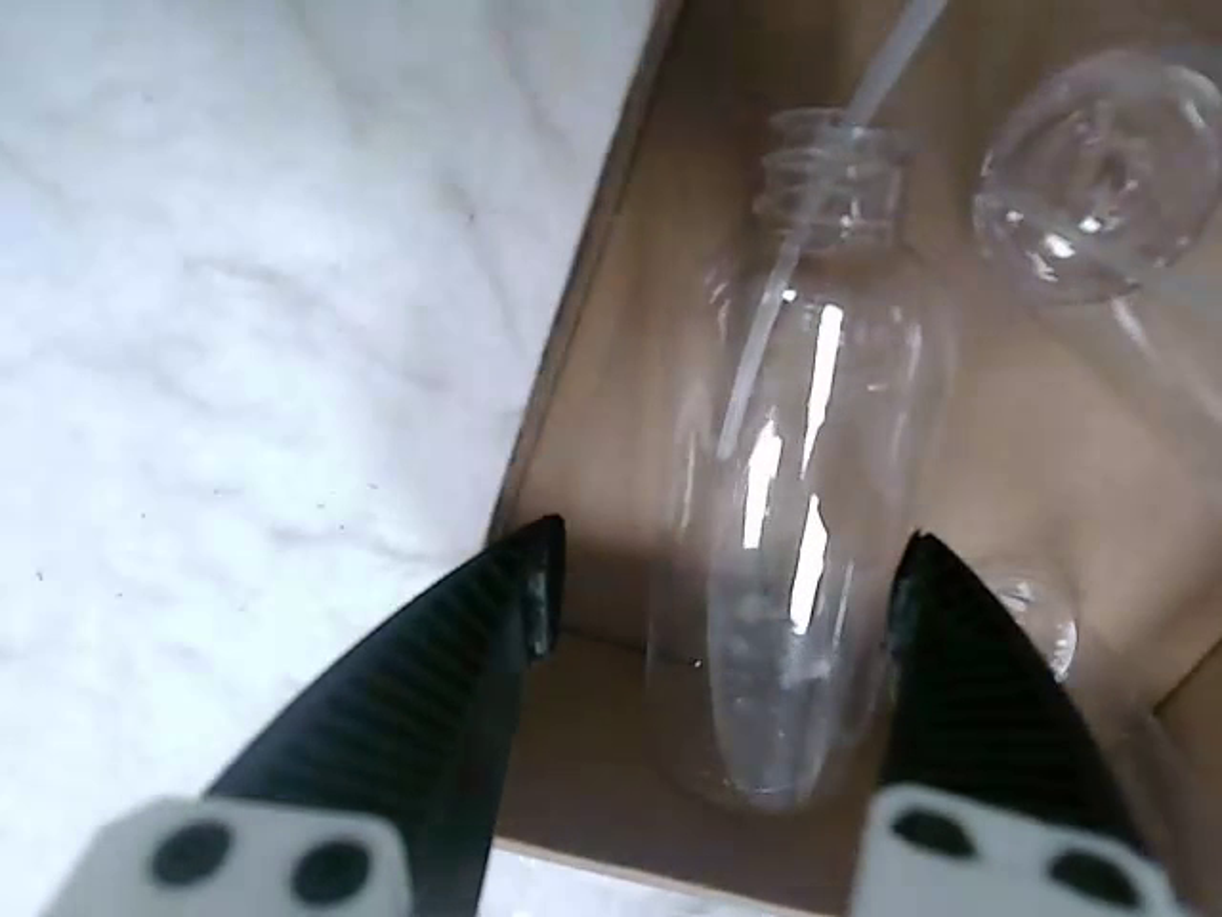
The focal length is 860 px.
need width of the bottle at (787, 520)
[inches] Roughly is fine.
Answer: 2
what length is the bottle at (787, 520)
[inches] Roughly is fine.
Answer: 5
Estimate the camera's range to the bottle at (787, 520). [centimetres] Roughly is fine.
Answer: 17
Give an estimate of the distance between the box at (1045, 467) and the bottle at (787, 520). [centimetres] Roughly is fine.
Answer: 5
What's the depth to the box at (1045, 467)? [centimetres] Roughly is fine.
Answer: 17
